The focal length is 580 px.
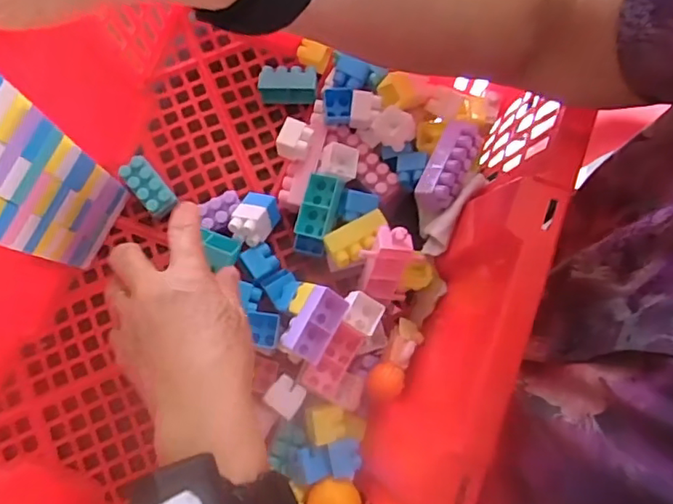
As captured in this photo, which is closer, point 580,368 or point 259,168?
point 580,368

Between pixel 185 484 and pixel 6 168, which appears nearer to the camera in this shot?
pixel 185 484

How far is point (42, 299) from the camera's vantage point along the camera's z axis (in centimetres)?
44.4

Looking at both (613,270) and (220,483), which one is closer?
(220,483)

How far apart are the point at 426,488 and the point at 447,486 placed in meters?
0.010

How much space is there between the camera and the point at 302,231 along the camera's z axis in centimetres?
44.0

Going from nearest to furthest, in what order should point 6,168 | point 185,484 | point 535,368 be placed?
point 185,484 < point 6,168 < point 535,368

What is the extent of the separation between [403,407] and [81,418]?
0.240m

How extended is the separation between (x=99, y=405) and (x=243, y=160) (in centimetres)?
21.9

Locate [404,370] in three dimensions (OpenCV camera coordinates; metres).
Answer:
(0.048, 0.084, 0.408)

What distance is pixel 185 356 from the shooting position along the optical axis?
0.302 meters

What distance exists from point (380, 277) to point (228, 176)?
6.01 inches

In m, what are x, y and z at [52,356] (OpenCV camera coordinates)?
(-0.215, 0.079, 0.440)

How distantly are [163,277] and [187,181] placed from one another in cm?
15.3

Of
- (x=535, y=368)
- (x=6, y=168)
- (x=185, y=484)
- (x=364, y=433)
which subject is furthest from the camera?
(x=364, y=433)

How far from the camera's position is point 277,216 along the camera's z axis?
17.62 inches

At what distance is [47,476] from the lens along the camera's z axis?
0.425 meters

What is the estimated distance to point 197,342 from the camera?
0.305m

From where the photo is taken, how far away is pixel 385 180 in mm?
448

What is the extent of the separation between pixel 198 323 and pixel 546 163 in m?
0.212

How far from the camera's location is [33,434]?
433 millimetres

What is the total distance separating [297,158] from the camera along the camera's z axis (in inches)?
17.47

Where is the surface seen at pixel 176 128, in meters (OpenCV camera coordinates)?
(-0.132, -0.102, 0.479)
